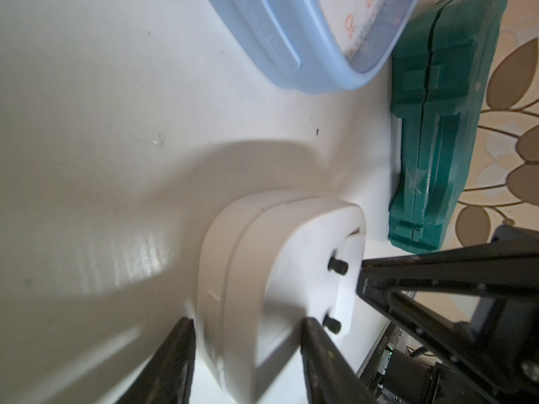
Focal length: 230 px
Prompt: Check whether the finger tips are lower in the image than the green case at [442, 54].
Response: Yes.

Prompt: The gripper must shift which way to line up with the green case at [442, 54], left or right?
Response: Right.

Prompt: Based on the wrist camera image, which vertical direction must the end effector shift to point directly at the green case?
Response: Up.

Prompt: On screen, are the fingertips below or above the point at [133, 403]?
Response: Above.

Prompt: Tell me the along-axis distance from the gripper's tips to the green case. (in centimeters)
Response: Approx. 14.5 centimeters.

